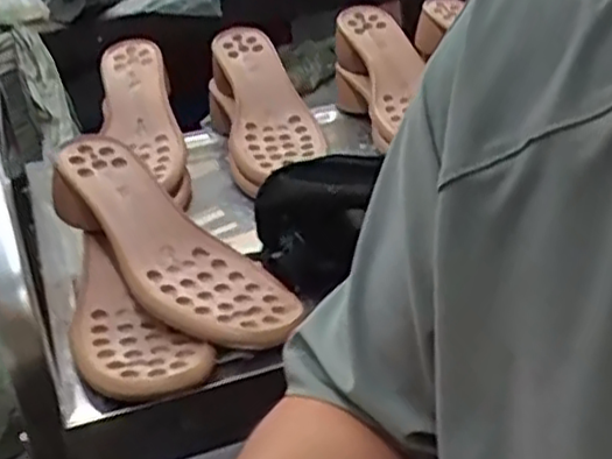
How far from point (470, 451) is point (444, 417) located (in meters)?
0.017

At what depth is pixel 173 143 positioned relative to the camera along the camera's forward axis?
2.586 ft

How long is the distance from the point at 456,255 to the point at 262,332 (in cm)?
23.5

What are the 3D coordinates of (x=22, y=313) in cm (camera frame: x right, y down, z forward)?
(-17.9, 5.3, 50.3)

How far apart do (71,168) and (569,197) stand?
43.8 centimetres

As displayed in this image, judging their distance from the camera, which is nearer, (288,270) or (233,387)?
(233,387)

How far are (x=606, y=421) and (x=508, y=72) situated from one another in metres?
0.128

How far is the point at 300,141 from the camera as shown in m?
0.794

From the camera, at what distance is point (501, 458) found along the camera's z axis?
318mm

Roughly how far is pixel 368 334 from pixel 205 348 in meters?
0.188

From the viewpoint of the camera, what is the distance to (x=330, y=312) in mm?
418

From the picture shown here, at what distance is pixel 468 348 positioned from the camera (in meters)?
0.321

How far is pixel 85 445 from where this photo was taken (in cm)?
49.1

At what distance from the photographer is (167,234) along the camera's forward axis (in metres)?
0.597

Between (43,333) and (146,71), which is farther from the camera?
(146,71)

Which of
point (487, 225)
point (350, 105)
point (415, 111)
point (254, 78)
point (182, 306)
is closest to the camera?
point (487, 225)

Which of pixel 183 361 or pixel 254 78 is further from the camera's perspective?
pixel 254 78

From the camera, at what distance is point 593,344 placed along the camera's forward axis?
27.4 cm

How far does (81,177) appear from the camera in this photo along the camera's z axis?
616mm

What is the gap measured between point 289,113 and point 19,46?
0.993 m

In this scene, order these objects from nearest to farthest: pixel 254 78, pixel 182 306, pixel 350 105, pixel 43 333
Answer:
pixel 43 333 < pixel 182 306 < pixel 254 78 < pixel 350 105

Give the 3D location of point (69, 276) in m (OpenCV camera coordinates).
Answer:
(-0.193, 0.038, 0.648)

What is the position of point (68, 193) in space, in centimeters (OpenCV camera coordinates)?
(-18.5, -2.8, 61.9)
